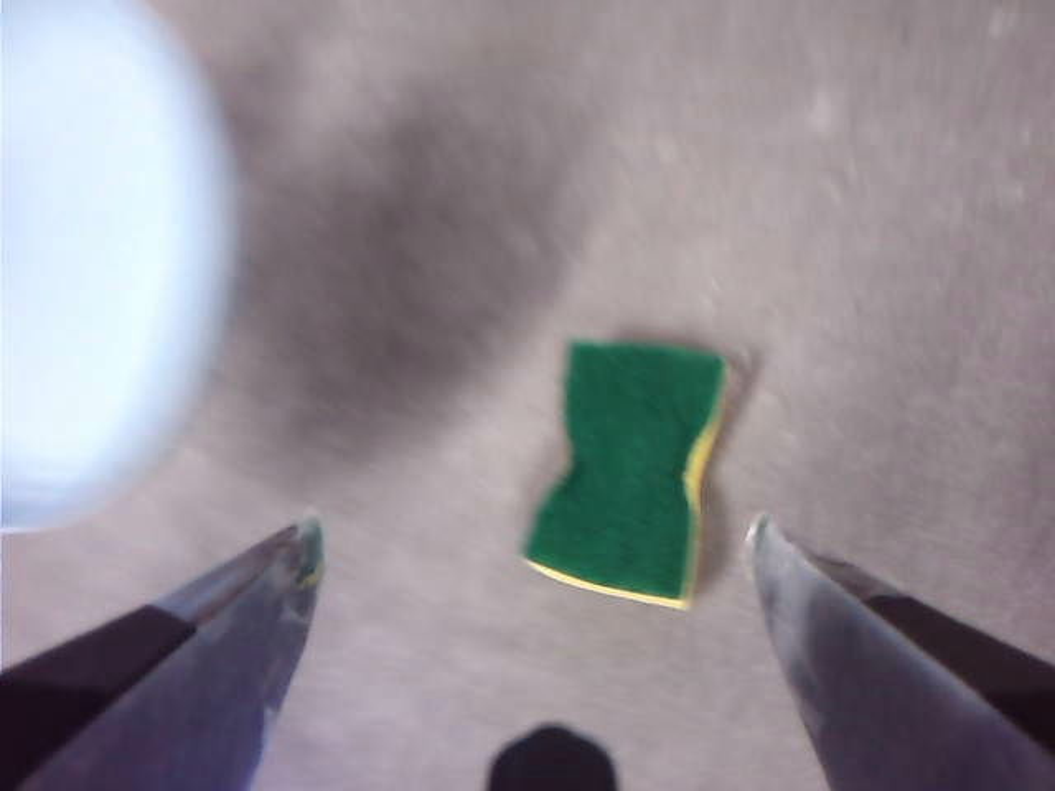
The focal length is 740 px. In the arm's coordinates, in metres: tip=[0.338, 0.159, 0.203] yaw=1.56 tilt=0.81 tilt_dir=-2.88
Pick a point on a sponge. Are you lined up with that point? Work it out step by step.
Sponge: pixel (617, 528)
Spot straight below the gripper: (661, 632)
Error right in the image ≈ -0.011 m
Error up in the image ≈ 0.037 m
Image right, in the arm's axes = (cos(yaw), sin(yaw)) = (cos(1.56), sin(1.56)) = (0.011, 1.000)
Image up, in the arm's axes = (-sin(yaw), cos(yaw)) = (-1.000, 0.011)
Move = error right * image right + error up * image up = -0.011 * (0.011, 1.000) + 0.037 * (-1.000, 0.011) = (-0.037, -0.011) m
Target = tip + move = (0.338, 0.159) + (-0.037, -0.011) = (0.301, 0.148) m
Length of the move = sqrt((-0.037)^2 + (-0.011)^2) = 0.039 m
Lined up (within 0.02 m)? 0.039 >= 0.02, so no
